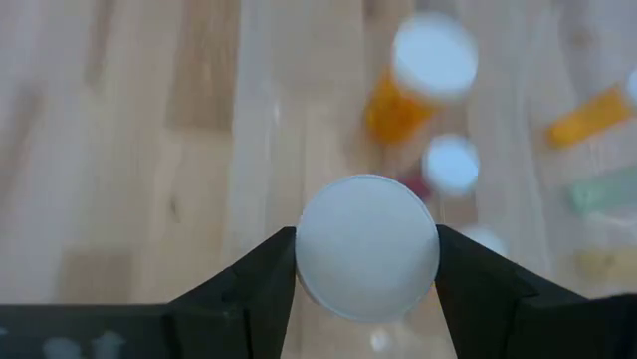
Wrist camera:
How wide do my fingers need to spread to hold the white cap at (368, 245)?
4 cm
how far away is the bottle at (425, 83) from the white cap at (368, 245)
10 cm
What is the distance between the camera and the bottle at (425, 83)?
16 cm
